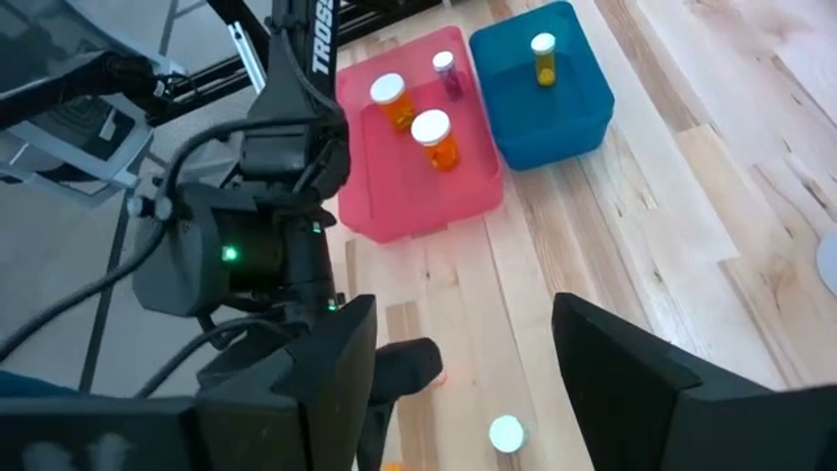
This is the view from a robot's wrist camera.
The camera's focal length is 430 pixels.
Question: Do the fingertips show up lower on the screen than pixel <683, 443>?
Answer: no

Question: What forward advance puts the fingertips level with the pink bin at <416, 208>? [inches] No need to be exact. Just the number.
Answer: 14

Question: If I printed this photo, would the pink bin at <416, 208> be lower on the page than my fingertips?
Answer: no

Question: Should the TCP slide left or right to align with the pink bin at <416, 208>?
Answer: left

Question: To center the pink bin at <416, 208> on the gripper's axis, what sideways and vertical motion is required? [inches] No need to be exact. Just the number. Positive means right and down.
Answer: -1, 3

